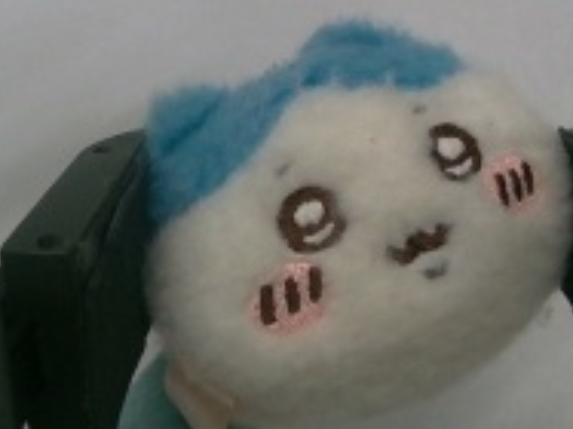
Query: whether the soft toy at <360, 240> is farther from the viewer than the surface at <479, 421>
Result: No.
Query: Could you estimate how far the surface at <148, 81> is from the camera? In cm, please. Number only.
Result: 16.1
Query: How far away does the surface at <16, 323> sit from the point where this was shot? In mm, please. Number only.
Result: 70
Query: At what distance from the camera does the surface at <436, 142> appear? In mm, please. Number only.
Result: 81
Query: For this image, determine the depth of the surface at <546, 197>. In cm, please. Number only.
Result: 8.6
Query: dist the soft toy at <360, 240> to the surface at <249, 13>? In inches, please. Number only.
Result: 4.2
